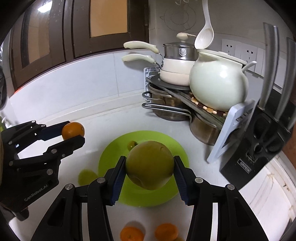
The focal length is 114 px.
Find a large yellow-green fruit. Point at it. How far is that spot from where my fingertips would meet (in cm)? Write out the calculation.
Where the fingertips would meet: at (150, 159), depth: about 12.9 cm
Large yellow-green fruit: at (150, 165), depth: about 9.2 cm
Ahead = object depth - fingertip depth = 9.2 - 12.9 = -3.7 cm
Right of the fingertips: about 0.0 cm
Down from the fingertips: about -0.5 cm
Distance = sqrt(ahead^2 + right^2 + down^2) = sqrt((-3.7)^2 + 0.0^2 + (-0.5)^2) = 3.7 cm
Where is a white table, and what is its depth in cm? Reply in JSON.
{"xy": [114, 118], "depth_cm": 44.1}
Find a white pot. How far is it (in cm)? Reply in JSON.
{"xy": [218, 85], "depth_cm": 18.3}
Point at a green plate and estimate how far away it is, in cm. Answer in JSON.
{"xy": [111, 154], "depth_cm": 28.7}
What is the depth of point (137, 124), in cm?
41.1
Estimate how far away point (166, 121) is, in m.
0.420
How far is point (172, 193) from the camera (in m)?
0.199
